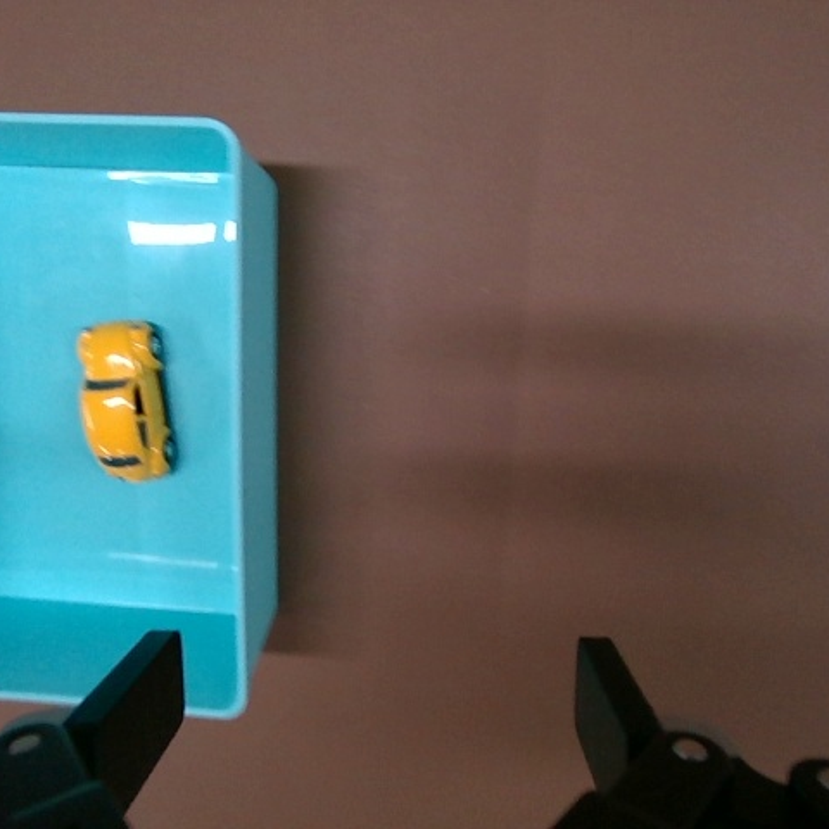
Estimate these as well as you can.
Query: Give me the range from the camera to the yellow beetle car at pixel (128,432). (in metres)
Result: 0.42 m.
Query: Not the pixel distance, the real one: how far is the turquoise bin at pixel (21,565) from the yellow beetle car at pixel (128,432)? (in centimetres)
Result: 16 cm.
